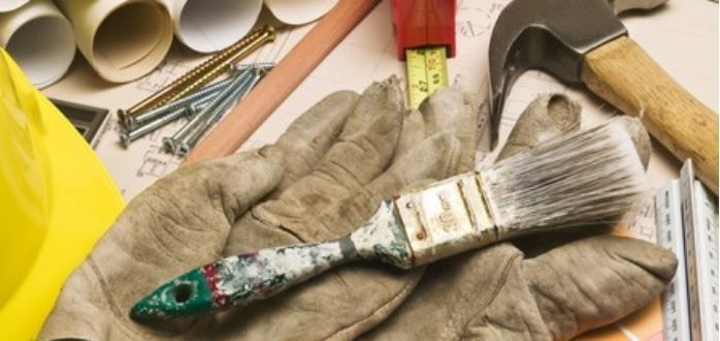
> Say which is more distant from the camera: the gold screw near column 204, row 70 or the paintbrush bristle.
gold screw
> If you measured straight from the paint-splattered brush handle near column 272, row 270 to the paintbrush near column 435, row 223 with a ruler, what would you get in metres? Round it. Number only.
0.07
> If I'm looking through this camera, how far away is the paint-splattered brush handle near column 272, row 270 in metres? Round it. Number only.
0.64
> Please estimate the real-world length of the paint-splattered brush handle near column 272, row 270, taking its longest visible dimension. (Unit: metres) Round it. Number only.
0.12
